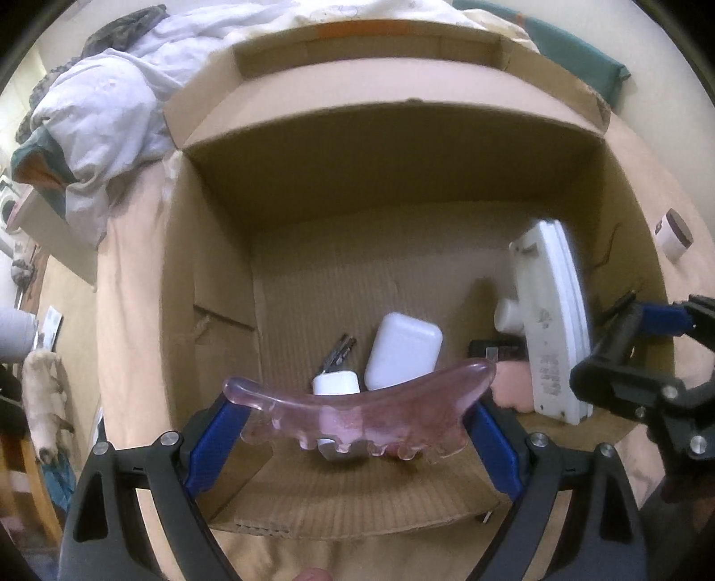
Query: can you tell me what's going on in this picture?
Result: a black and blue gripper is holding a see-through pinkish piece with a bumpy edge over a cardboard box that has a few small white, pink and black items in it.
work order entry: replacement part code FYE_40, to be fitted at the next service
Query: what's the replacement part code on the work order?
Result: the replacement part code is FYE_40.
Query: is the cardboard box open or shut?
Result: it's open
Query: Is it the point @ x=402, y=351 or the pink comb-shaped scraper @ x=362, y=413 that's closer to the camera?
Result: The pink comb-shaped scraper.
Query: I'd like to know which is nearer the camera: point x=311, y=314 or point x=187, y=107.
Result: Point x=187, y=107.
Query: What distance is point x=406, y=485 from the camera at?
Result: Roughly 10.8 cm.
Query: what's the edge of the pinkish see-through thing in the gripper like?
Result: its lower edge has a row of rounded, tooth-like bumps.
